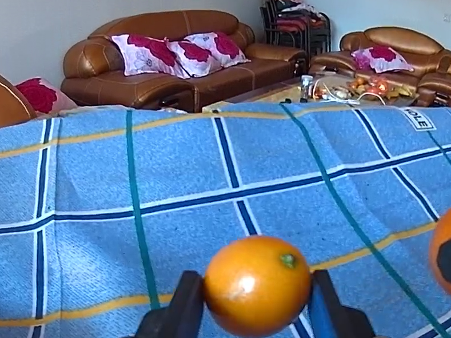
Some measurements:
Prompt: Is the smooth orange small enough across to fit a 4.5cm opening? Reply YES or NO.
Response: YES

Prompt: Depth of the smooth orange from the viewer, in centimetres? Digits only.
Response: 10.1

